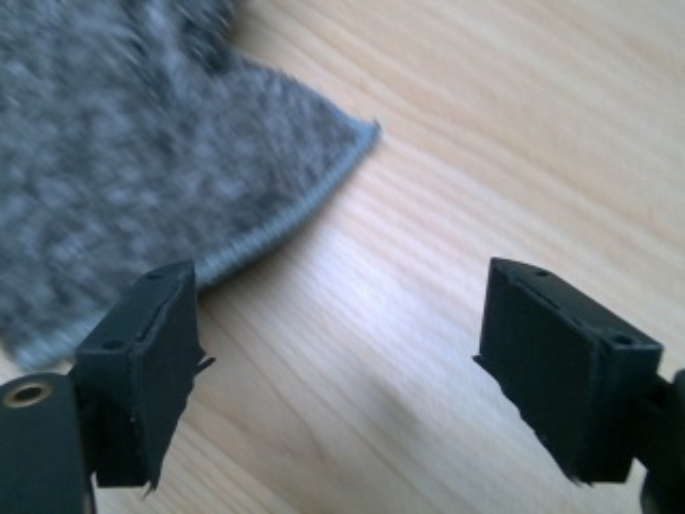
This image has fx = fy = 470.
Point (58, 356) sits 88 millimeters from the camera.
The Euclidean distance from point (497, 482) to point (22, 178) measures 138 millimeters.
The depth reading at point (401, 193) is 164 millimeters.
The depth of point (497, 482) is 125 millimeters.
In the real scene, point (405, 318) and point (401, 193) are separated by 46 millimeters, point to point.
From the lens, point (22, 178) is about 96 millimeters away.
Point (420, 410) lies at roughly 130 millimeters from the camera.
